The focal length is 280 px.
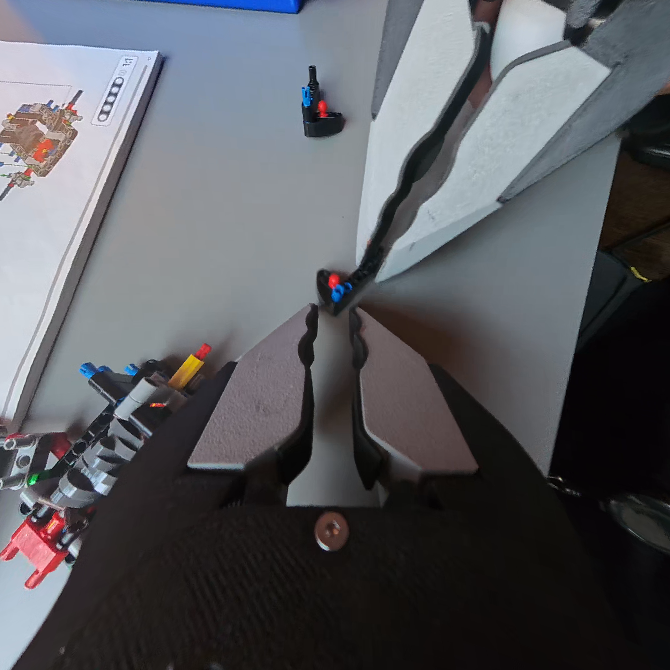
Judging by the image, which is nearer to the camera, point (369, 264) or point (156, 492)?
point (156, 492)

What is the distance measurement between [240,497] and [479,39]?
15.3 cm

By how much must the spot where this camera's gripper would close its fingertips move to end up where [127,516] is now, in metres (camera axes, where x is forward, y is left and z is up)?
(-0.097, 0.040, -0.051)

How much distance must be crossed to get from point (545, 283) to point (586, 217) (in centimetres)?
4.9

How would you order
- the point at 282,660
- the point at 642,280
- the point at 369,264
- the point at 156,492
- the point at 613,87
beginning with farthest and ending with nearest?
the point at 642,280 > the point at 369,264 > the point at 613,87 > the point at 156,492 > the point at 282,660

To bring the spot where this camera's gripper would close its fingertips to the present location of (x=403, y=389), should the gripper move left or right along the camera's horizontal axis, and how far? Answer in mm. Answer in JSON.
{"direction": "right", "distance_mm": 21}

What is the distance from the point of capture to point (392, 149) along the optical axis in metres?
0.12

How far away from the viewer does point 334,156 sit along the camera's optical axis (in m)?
0.18

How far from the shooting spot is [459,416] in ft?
0.25

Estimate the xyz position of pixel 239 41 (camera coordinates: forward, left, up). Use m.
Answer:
(0.207, 0.071, 0.216)

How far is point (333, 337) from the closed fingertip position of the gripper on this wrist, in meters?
0.02

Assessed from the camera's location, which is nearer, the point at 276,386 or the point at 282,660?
the point at 282,660

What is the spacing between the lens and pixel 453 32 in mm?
94

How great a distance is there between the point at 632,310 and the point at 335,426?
0.25 metres

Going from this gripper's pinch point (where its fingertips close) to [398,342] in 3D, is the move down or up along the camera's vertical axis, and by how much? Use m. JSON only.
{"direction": "down", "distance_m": 0.018}

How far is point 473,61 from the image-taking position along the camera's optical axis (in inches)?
3.72

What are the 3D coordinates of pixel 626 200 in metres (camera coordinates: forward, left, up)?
(0.891, -0.923, 0.425)

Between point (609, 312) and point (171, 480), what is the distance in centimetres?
32.5

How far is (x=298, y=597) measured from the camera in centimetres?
4.2

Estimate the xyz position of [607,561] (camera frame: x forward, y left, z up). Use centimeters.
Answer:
(13.7, -13.3, -11.1)

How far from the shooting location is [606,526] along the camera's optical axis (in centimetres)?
14.0

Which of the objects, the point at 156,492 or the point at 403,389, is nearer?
the point at 156,492

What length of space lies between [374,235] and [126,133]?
187mm

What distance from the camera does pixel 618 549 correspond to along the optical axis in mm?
134

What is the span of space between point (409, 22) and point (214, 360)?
0.16m

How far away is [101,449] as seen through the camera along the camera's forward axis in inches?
4.48

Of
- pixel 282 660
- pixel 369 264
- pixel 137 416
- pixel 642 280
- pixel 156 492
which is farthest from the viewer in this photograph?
pixel 642 280
